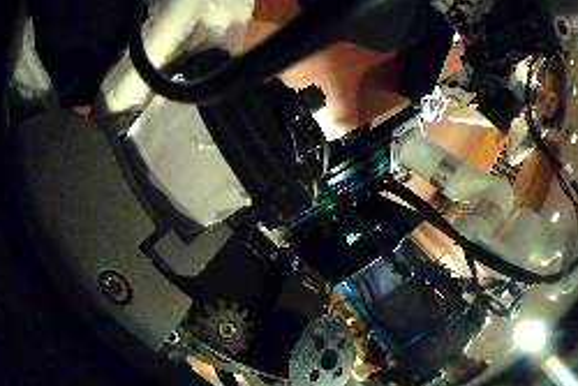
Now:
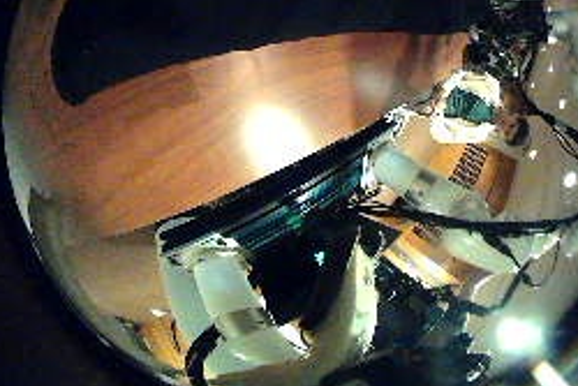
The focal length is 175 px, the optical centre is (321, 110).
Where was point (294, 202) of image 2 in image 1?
[327, 184]
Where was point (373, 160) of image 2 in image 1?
[400, 146]
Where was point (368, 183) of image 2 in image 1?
[397, 169]
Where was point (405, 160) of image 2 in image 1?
[431, 148]
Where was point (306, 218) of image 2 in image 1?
[339, 199]
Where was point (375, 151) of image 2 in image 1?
[402, 137]
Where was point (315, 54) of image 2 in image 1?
[326, 61]
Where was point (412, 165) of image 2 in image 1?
[438, 150]
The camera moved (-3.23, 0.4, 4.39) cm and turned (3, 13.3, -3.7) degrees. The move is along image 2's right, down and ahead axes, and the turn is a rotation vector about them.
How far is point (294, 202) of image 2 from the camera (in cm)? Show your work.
In image 1: (327, 184)
Lens distortion: too large to triangulate
Depth by eye ≈ 31.5 cm
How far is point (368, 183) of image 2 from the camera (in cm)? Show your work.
In image 1: (397, 169)
Lens distortion: too large to triangulate
Depth by eye ≈ 47.4 cm
